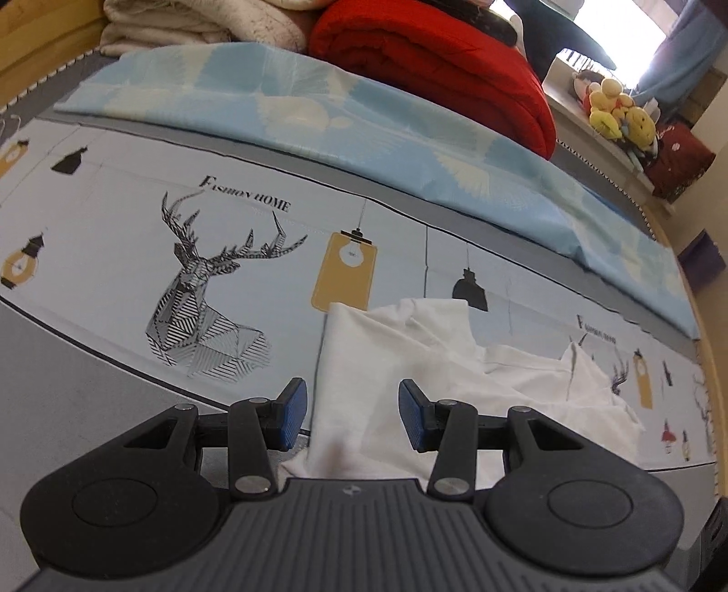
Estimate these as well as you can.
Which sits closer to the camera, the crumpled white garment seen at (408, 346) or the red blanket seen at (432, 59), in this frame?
the crumpled white garment
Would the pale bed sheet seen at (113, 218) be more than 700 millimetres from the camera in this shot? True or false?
false
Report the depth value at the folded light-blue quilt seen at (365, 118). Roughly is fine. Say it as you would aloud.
five hundred fifty-one millimetres
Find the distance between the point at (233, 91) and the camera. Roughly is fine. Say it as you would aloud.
four hundred eighty-nine millimetres
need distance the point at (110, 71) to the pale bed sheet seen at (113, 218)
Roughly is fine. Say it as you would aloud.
four hundred ninety-three millimetres
